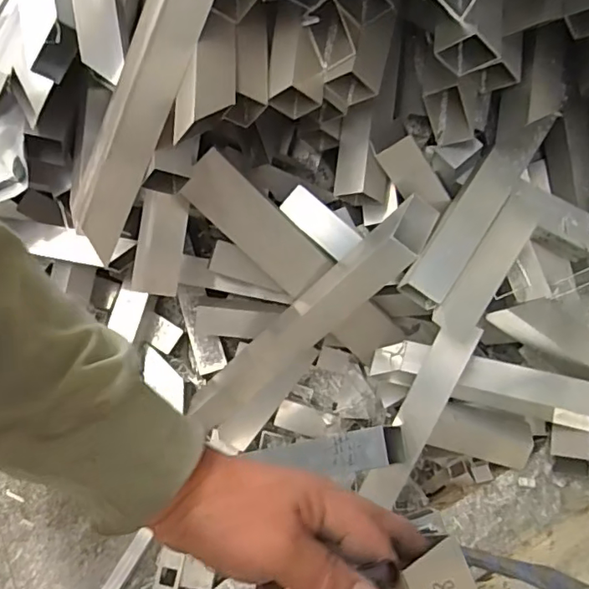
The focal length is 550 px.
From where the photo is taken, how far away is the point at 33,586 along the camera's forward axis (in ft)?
3.000

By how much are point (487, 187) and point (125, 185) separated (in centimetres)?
46.1

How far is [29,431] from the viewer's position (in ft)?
0.833

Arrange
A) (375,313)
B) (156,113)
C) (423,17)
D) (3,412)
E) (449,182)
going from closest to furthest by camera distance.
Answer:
(3,412), (156,113), (423,17), (449,182), (375,313)

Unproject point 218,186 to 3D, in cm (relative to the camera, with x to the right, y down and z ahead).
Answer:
(-10.4, -14.8, 75.9)

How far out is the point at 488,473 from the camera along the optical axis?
0.810m

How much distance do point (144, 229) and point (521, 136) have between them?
1.807 ft

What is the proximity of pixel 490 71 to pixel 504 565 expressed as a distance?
58.3 centimetres

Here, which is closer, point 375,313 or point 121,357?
point 121,357

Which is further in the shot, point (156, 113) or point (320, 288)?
point (320, 288)

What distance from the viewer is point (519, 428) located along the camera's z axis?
796mm

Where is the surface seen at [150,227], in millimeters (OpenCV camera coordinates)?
(-220, -103, 842)

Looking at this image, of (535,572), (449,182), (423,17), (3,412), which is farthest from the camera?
(449,182)

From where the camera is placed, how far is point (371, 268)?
0.748m

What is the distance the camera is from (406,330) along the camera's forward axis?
0.900 meters

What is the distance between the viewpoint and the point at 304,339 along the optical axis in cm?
82.8

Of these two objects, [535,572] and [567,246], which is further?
[567,246]

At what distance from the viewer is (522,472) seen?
81.4cm

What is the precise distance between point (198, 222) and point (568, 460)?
715 millimetres

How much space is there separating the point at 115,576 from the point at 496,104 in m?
0.937

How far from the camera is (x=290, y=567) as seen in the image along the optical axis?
277 mm

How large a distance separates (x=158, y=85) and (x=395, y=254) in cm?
35.7

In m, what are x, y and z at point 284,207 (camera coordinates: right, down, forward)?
(-0.016, -0.130, 0.822)
